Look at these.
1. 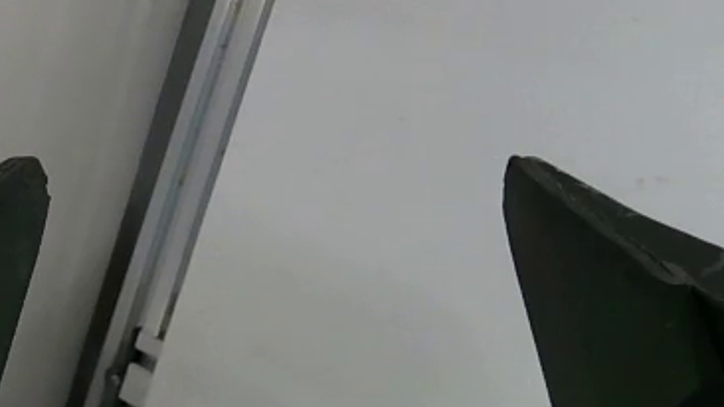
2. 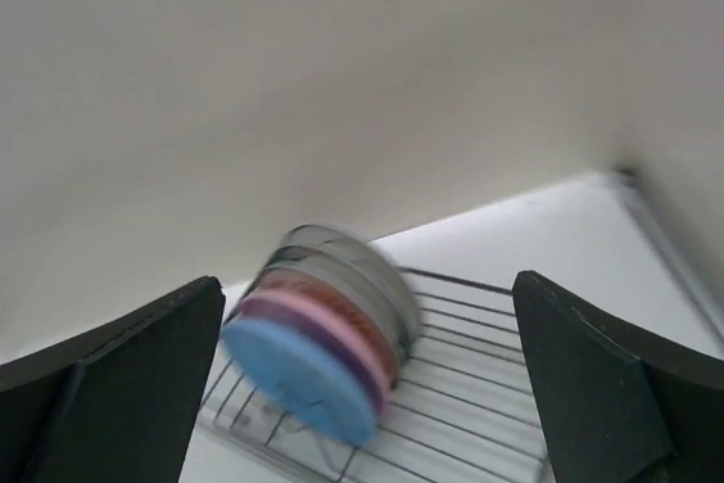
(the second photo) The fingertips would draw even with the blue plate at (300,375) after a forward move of 11.2 cm.
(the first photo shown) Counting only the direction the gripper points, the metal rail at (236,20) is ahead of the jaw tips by 21.9 cm.
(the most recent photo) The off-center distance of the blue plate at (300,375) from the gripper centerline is 7.4 cm to the left.
